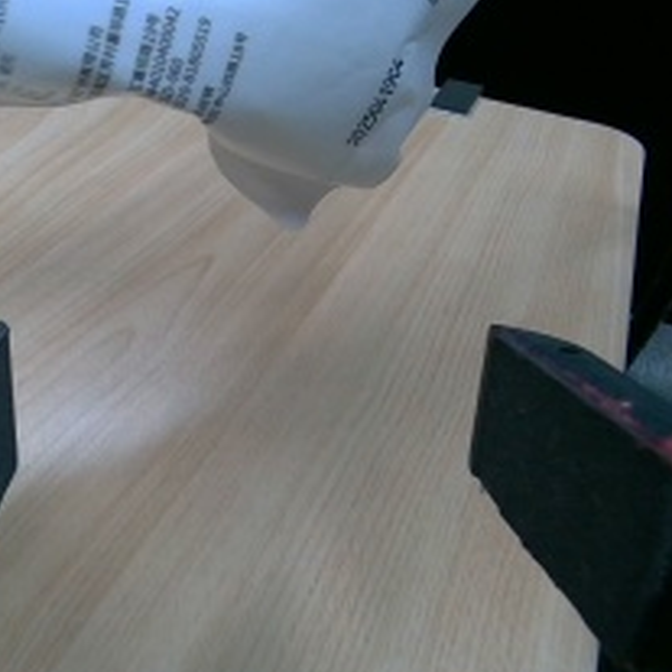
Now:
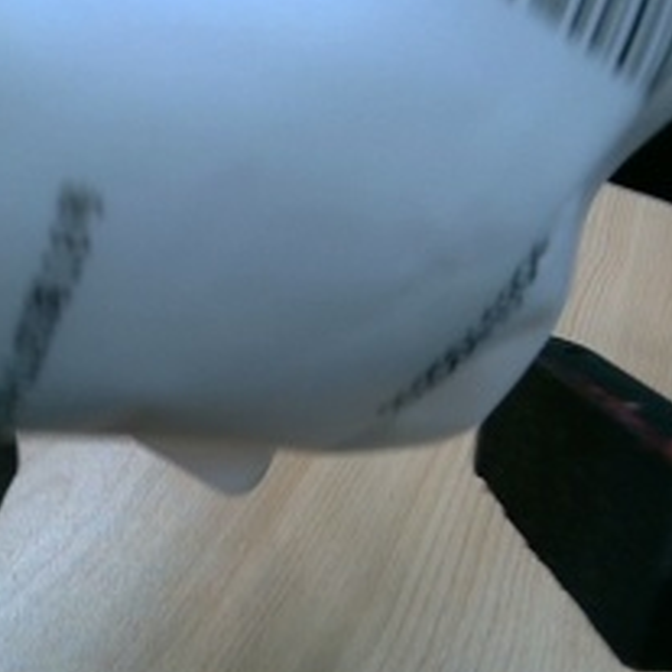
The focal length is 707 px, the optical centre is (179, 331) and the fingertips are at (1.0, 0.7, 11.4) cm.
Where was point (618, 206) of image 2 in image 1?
[558, 124]
